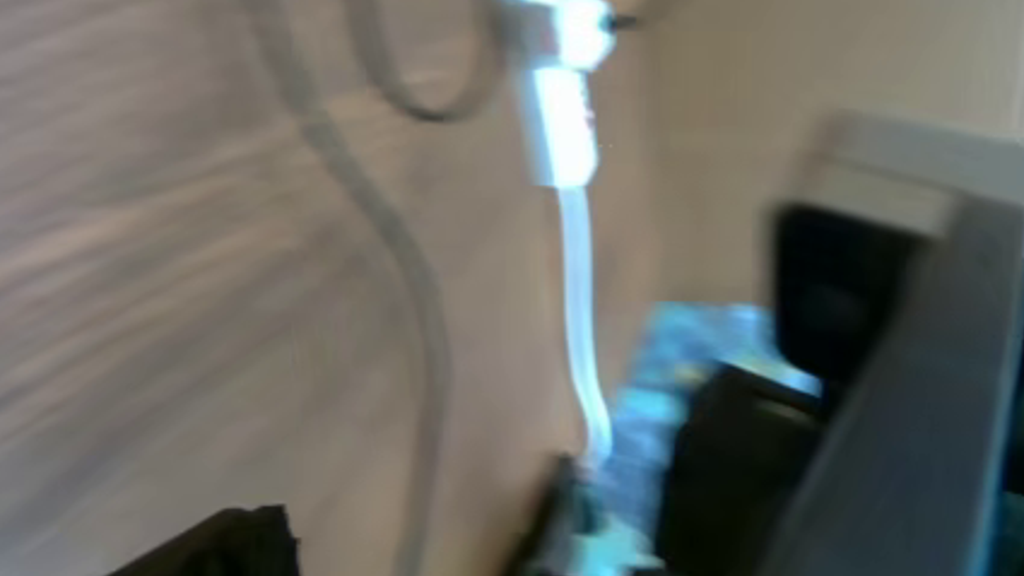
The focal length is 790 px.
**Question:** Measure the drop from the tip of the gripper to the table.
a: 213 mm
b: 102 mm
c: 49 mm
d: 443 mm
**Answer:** a

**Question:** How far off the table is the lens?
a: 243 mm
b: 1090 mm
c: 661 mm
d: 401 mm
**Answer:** a

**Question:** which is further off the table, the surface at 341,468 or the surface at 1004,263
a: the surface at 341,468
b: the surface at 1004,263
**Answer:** b

